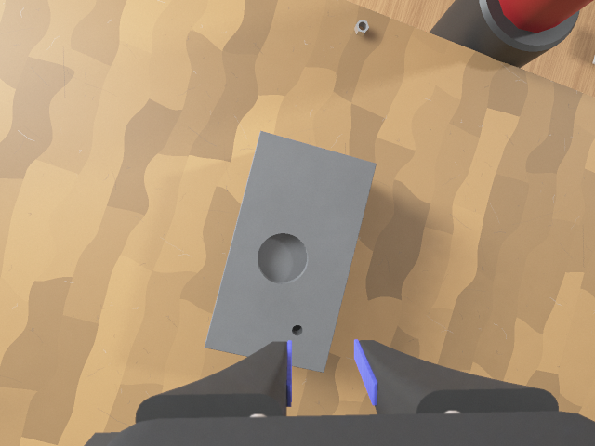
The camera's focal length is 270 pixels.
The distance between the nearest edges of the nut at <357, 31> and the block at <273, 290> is 112 mm.
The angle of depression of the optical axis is 85°.
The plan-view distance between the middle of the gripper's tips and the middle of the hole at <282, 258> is 26 mm.
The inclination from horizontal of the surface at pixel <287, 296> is 0°.
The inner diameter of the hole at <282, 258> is 33 mm.
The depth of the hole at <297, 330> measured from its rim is 8 mm.
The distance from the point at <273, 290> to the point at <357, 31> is 214 mm.
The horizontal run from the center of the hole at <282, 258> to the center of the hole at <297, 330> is 47 mm.
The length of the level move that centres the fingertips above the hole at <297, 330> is 23 mm.
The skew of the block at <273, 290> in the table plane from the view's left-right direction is 76°.
